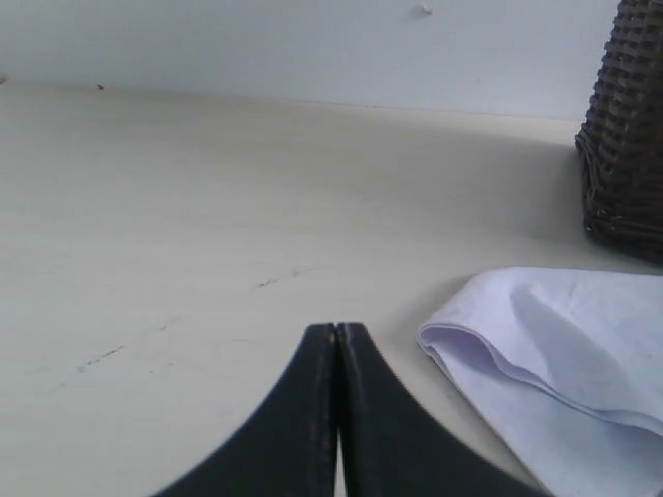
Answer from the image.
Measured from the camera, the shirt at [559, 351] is 33.8 centimeters away.
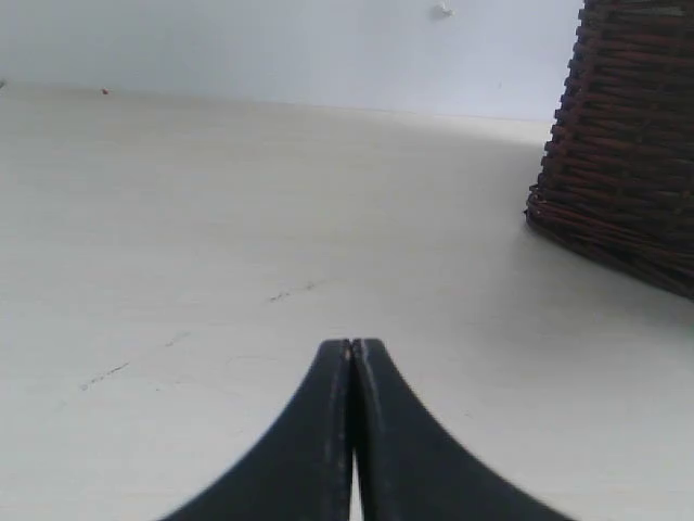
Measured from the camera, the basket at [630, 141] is 42.0 centimeters away.
